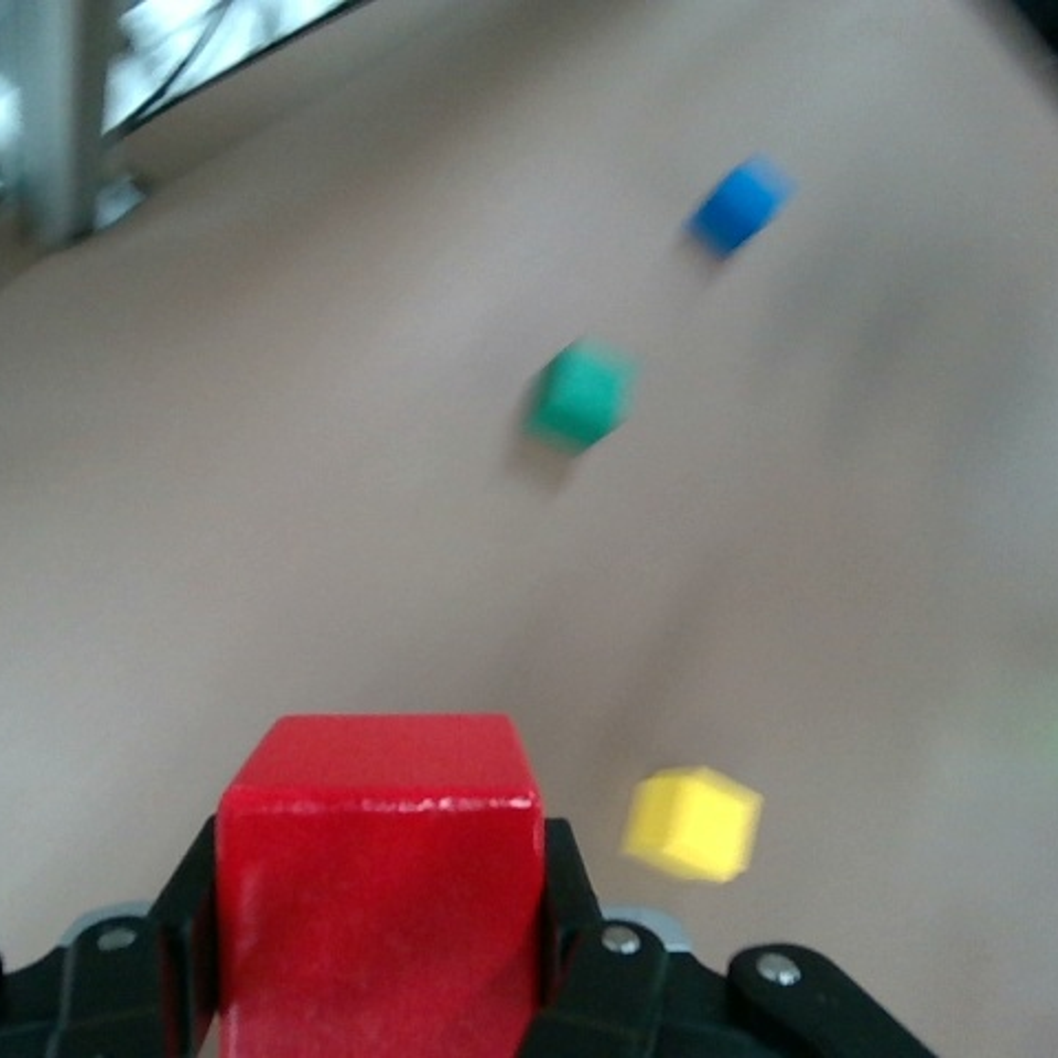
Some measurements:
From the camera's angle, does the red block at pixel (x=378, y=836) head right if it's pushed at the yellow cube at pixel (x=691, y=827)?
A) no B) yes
B
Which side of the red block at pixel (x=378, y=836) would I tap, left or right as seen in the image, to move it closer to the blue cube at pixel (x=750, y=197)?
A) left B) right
A
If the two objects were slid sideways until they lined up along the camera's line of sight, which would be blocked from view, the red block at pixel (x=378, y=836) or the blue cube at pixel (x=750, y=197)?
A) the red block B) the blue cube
B
